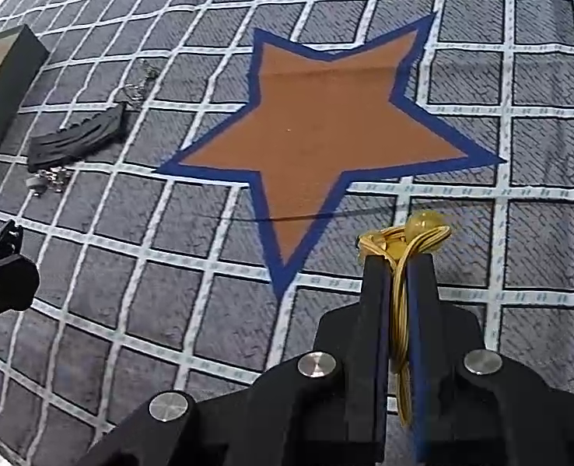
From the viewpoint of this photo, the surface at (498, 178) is 176 mm away.
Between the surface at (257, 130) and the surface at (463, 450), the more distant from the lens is the surface at (257, 130).
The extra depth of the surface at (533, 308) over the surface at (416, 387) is 79 mm.
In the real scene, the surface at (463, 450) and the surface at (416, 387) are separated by 14 mm, point to point.
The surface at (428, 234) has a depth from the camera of 134 mm.
